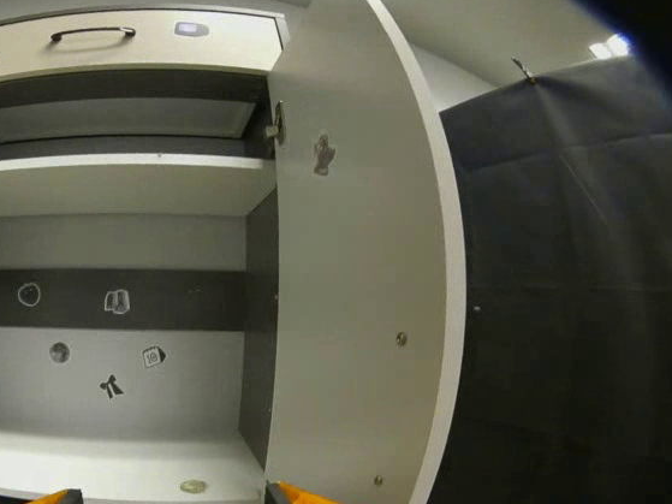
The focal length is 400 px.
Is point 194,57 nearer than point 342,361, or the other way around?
point 342,361

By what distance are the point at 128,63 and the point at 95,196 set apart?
0.242m

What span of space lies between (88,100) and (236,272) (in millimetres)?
433

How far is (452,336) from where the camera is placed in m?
0.196

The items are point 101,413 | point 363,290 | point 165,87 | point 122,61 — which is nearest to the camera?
point 363,290

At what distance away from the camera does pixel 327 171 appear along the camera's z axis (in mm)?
336

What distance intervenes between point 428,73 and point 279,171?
1.515 m

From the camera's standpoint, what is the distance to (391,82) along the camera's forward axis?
23.8cm

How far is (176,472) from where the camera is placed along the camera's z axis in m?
0.408

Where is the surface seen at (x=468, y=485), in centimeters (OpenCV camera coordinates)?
(46.9, 68.2, 89.3)

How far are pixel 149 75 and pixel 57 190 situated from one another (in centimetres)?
23.2

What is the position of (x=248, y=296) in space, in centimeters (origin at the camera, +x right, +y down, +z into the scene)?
(-15.8, 9.1, 68.0)

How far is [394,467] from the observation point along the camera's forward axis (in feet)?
0.651

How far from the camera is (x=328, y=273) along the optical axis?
0.324m

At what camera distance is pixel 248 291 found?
682 millimetres

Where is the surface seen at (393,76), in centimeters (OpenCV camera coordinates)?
(5.2, -13.1, 23.5)

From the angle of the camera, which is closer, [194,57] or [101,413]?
[194,57]

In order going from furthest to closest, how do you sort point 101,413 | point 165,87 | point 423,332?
point 101,413, point 165,87, point 423,332

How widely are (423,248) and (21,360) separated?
0.696 metres

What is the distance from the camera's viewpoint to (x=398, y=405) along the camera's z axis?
21.4cm

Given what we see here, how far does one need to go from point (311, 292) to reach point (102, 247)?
0.467 meters

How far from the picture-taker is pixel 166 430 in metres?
0.574

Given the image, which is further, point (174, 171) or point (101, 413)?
point (101, 413)
